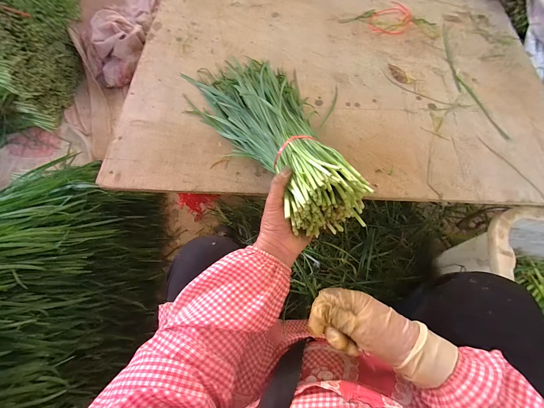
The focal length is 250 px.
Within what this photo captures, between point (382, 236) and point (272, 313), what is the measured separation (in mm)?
443

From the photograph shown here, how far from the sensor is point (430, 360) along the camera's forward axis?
243mm

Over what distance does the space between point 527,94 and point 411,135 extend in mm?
274

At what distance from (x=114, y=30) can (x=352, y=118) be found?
1030 mm

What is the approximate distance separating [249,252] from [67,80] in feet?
3.857

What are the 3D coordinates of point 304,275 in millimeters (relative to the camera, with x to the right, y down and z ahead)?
(75, 169, 593)

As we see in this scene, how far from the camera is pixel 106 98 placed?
1023mm

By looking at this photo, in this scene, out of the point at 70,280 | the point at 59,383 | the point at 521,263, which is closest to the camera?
the point at 59,383

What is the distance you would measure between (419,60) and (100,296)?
2.977 feet

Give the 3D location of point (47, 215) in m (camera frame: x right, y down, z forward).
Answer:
(-0.507, 0.026, 0.572)

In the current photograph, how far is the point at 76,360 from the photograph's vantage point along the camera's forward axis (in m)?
0.479

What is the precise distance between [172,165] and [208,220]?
0.370 m

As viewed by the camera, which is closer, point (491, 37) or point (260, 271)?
point (260, 271)

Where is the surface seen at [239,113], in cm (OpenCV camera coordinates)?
(-6.2, -17.1, 47.9)

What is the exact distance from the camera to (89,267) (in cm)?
53.7

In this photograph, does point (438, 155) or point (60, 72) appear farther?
point (60, 72)

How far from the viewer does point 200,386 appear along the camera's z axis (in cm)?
24.5

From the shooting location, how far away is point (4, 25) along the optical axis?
2.486 feet

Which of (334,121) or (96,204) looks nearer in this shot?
(334,121)

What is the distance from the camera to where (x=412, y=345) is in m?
0.251

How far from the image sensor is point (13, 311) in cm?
42.5

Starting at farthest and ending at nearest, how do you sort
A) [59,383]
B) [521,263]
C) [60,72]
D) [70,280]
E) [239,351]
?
[60,72] > [521,263] > [70,280] > [59,383] > [239,351]

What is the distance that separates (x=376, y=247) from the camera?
630 mm
